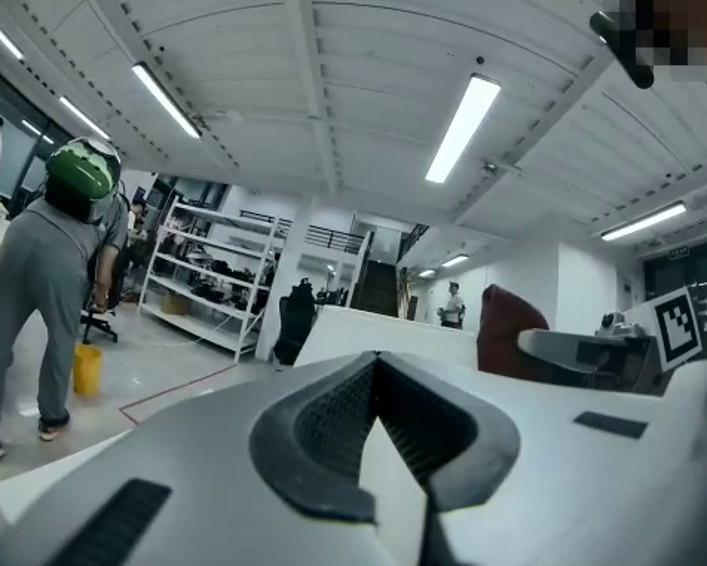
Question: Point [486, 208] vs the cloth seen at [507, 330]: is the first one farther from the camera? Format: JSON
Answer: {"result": true}

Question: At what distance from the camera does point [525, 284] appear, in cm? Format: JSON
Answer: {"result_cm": 289.3}

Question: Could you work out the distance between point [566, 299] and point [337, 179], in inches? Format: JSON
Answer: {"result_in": 145.8}

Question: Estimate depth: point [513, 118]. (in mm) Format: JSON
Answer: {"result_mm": 1311}

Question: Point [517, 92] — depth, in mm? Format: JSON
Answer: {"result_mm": 1068}

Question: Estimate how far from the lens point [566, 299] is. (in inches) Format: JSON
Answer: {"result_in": 87.0}

